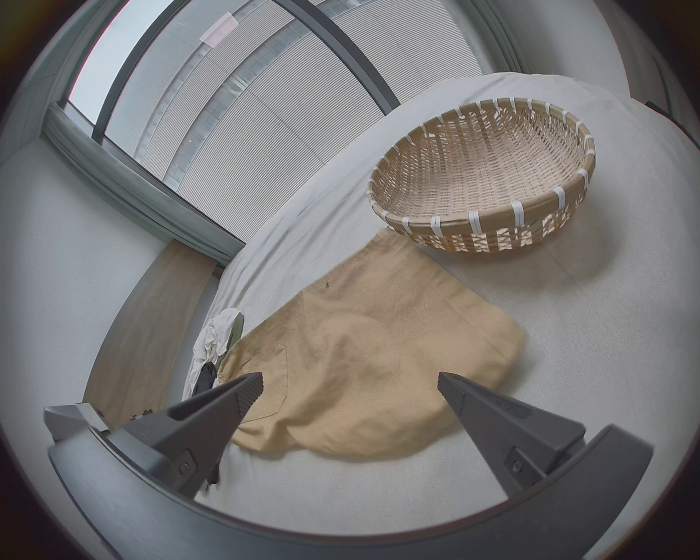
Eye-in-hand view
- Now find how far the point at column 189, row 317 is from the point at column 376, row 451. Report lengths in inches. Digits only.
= 48.5
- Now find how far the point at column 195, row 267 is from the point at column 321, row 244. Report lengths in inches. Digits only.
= 48.3
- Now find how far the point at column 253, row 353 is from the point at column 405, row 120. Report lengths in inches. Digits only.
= 34.5
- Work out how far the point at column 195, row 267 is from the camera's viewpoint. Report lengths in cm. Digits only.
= 110.6
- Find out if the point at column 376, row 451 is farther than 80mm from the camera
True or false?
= True.
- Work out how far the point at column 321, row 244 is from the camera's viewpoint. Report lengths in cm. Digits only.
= 43.0
